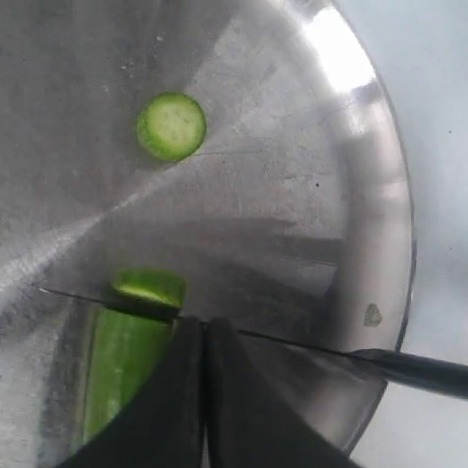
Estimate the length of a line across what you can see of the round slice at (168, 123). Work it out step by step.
Physical size ≈ 2.4 cm
Edges: (148, 103), (195, 150)
Size in the image = √((195 - 148)² + (150 - 103)²) = 66 px
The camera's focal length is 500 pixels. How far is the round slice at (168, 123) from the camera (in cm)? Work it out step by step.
Distance from the camera = focal length · physical size / size in the image = 500 · 2.4 / 66 = 18.2 cm
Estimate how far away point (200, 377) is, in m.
0.090
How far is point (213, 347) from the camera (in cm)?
9.9
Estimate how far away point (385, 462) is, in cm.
20.8
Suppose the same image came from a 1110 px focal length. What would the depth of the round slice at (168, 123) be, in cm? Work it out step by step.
Distance from the camera = focal length · physical size / size in the image = 1110 · 2.4 / 66 = 40.4 cm
